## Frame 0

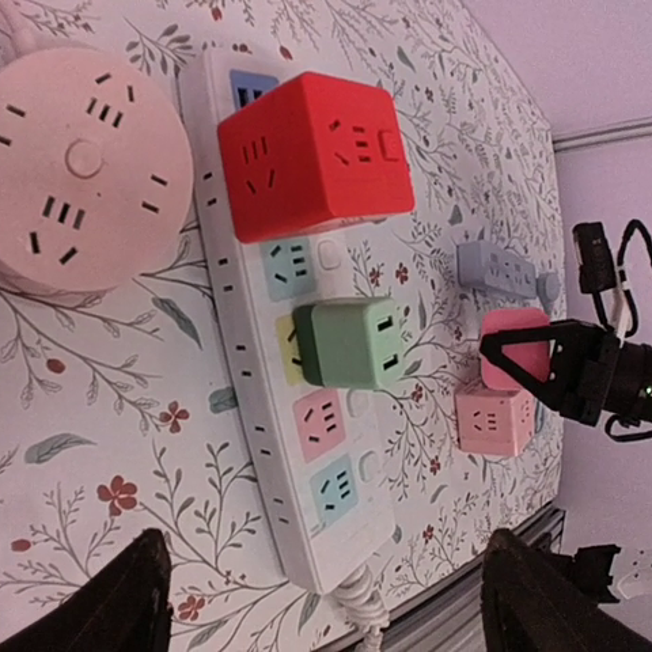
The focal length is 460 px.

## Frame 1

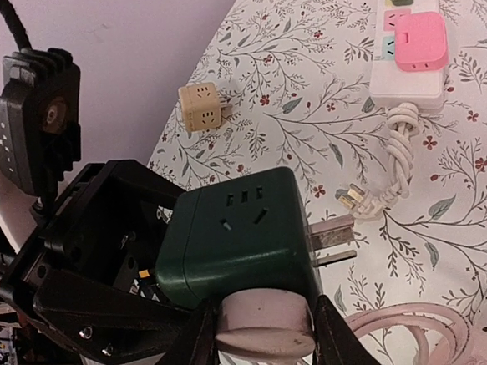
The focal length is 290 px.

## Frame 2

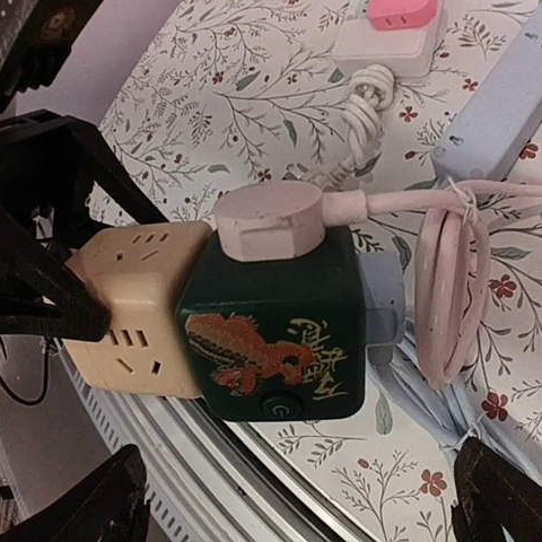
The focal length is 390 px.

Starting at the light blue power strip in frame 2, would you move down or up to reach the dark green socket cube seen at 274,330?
down
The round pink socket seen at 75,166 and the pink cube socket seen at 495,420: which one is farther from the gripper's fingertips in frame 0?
the pink cube socket
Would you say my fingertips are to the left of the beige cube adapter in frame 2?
no
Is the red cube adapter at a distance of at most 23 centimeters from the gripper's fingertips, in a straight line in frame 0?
yes
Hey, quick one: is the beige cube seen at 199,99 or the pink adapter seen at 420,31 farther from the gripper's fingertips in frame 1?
the beige cube
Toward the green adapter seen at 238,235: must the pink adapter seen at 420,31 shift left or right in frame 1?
left
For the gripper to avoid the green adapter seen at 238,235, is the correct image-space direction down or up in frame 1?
down
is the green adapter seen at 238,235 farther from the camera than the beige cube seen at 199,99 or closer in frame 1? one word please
closer
